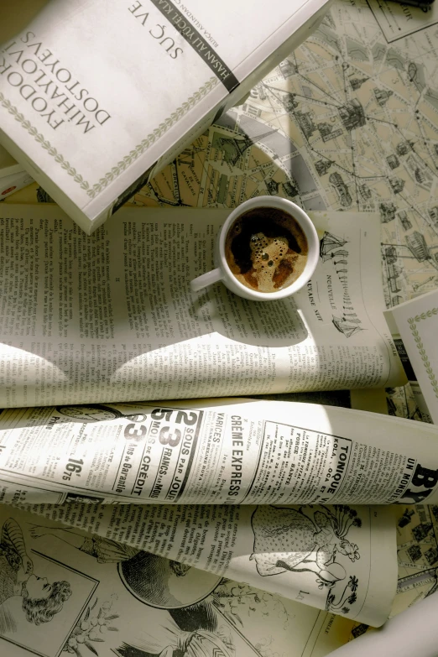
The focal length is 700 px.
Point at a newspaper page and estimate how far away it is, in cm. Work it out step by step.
Position in the image: (263, 548)
Edges: (31, 508), (396, 570)
Span in the image = sqrt((396 - 31)^2 + (570 - 508)^2) = 370 px
Actual span: about 28.0 cm
Distance from the camera = focal length * actual span / span in the image = 700 * 28.0 / 370 = 53.0 cm
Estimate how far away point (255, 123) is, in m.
0.582
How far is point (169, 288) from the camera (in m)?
0.548
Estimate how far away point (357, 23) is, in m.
0.595
